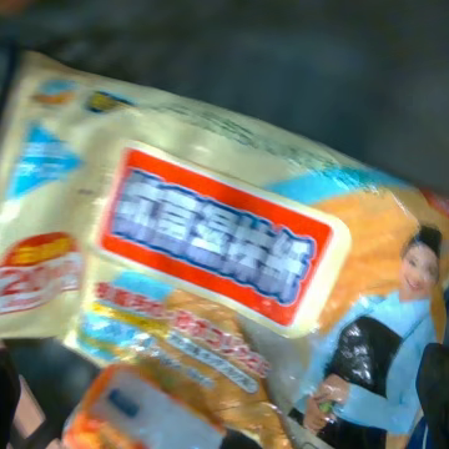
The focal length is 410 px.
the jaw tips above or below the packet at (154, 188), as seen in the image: below
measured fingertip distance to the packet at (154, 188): 80 mm
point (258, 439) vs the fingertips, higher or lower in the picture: lower
